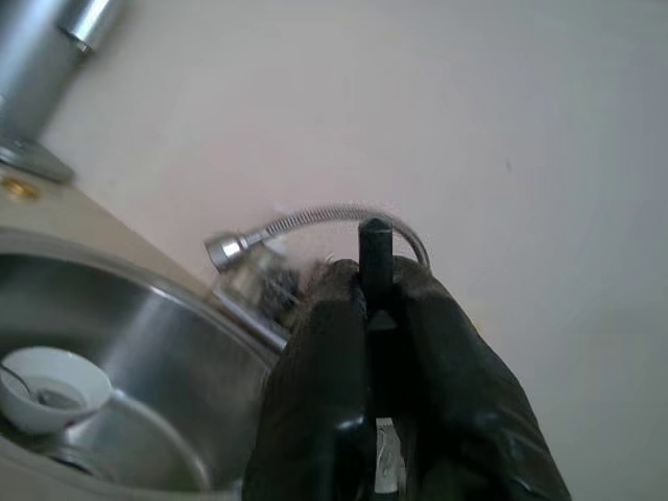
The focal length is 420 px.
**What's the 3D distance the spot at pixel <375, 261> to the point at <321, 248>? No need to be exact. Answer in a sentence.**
The vector from the spot at pixel <375, 261> to the point at <321, 248> has a length of 58 cm.

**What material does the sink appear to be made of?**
Stainless steel or similar metal.

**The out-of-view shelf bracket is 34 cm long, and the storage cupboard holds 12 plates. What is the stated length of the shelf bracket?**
The shelf bracket is stated to be 34 cm long.

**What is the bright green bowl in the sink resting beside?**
The bowl is white, not green; it rests near the drain.

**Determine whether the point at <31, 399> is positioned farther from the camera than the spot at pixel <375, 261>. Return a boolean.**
True

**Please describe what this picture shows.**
The picture shows a black gripper in front of a pale wall, beside a sink that holds a bowl with a utensil in it, with a curved flexible hose behind the gripper.

